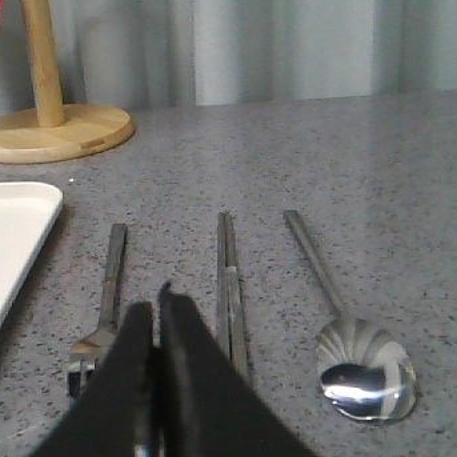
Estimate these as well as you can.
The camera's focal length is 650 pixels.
Where is the spoon at (368, 377) relative to the fork handle at (119, 229) in the image, left or right?
=> right
Which way in the image, up or down, should the robot move the fork handle at (119, 229) to put it at the spoon at (368, 377)?
=> down
Is the fork handle at (119, 229) at a smaller or larger distance from the camera than the spoon at (368, 377)? Say closer or farther.
=> farther
